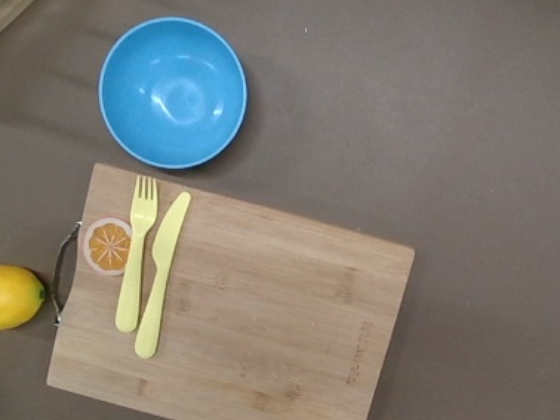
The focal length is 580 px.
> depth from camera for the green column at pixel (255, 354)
I'd need a view that shows the green column, and this one doesn't.
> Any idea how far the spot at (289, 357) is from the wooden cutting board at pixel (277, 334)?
Just about 2.6 cm.
